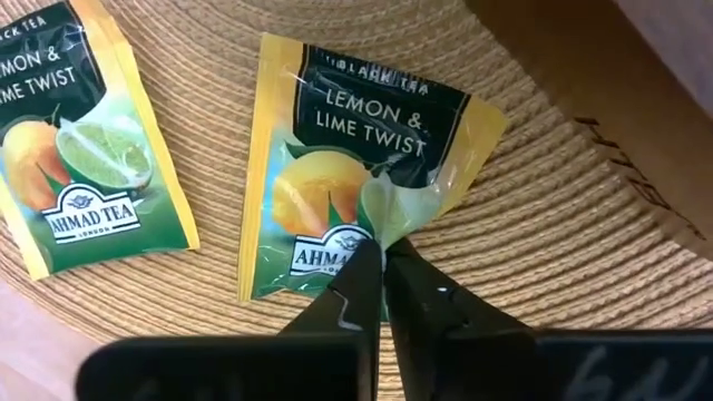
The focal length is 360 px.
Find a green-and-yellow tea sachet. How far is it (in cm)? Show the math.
Location: (374, 139)
Endpoints: (249, 166), (466, 189)
Span in the image = sqrt((466 - 249)^2 + (189 - 166)^2) = 218 px
Physical span ≈ 6.1 cm
Depth = focal length * physical span / span in the image = 360 * 6.1 / 218 = 10.1 cm
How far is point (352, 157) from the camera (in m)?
0.10
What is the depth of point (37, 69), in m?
0.10
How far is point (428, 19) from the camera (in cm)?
9.0
